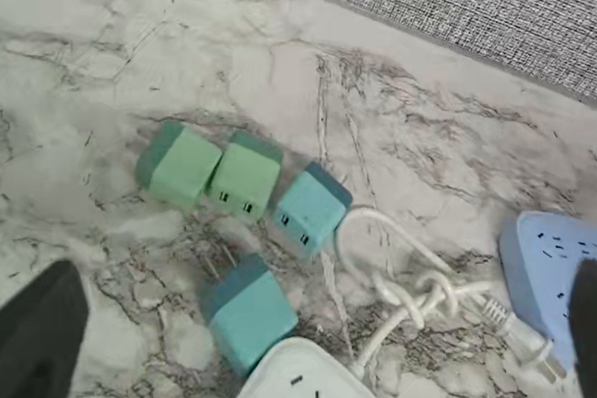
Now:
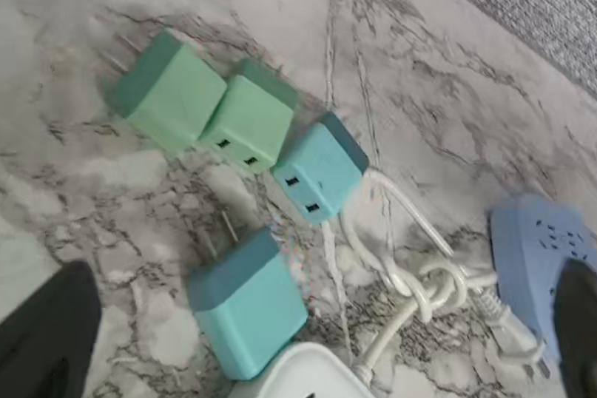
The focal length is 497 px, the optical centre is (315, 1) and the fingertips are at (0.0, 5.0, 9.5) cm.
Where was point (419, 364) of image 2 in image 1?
[427, 372]
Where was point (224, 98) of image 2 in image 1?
[220, 161]
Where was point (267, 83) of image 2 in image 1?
[255, 146]
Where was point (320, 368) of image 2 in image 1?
[307, 357]
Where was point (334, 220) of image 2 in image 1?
[331, 252]
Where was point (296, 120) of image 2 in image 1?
[282, 171]
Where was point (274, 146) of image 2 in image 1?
[264, 193]
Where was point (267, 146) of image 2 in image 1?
[258, 194]
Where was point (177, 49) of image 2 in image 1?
[180, 132]
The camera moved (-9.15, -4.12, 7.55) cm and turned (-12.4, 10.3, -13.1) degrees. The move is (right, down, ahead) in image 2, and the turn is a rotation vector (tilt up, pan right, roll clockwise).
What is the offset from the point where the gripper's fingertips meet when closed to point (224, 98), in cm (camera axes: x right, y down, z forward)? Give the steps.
Same point in image 1: (220, 161)
Lens distortion: small
Corrected for the turn = (220, 161) rotated by (12.4, -10.3, 13.1) degrees = (107, 19)
Shift in x = 107 - 224 = -117 px
Pixels from centre = 107 - 315 = -208 px
Depth = (focal length * move right - pixels from centre * move ahead) / shift = (497 * (-9.15) - (-208) * 7.55) / (-117) = (-4547.55 - (-1570.4)) / (-117) = -2977.15 / (-117) = 25.4 cm
Right of the camera: about -4.7 cm
Down from the camera: about 4.6 cm
From the fingertips = (right, down, depth) - fingertips = (-4.7, 4.6, 25.4) - (0.0, 5.0, 9.5) = (-4.7, -0.4, 15.9) cm
Would closing now pinch that exact spot? no
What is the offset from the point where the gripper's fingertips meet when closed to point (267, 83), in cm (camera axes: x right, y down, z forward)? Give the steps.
Same point in image 1: (255, 146)
Lens distortion: small
Corrected for the turn = (255, 146) rotated by (12.4, -10.3, 13.1) degrees = (146, 11)
Shift in x = 146 - 267 = -121 px
Pixels from centre = 146 - 315 = -169 px
Depth = (focal length * move right - pixels from centre * move ahead) / shift = (497 * (-9.15) - (-169) * 7.55) / (-121) = (-4547.55 - (-1275.95)) / (-121) = -3271.6 / (-121) = 27.0 cm
Right of the camera: about -2.6 cm
Down from the camera: about 4.2 cm
From the fingertips = (right, down, depth) - fingertips = (-2.6, 4.2, 27.0) - (0.0, 5.0, 9.5) = (-2.6, -0.8, 17.5) cm
Would closing now pinch that exact spot? no
